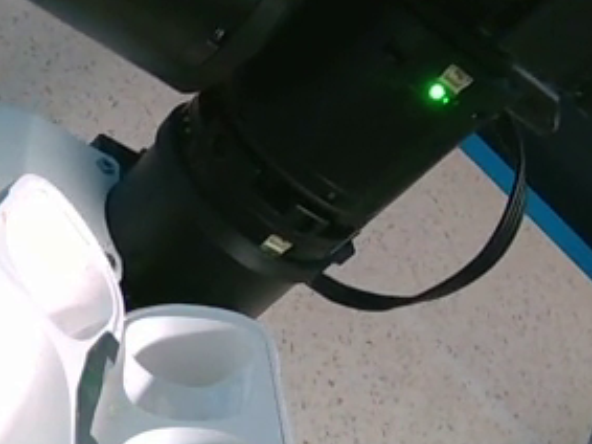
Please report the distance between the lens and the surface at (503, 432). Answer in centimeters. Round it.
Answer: 51 cm.
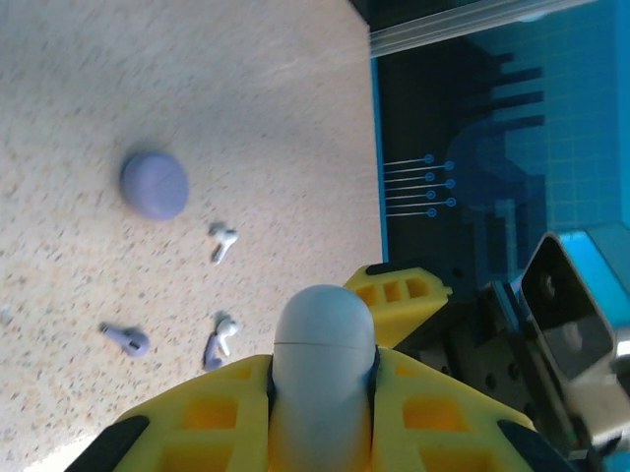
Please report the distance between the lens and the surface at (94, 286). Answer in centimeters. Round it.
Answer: 24 cm.
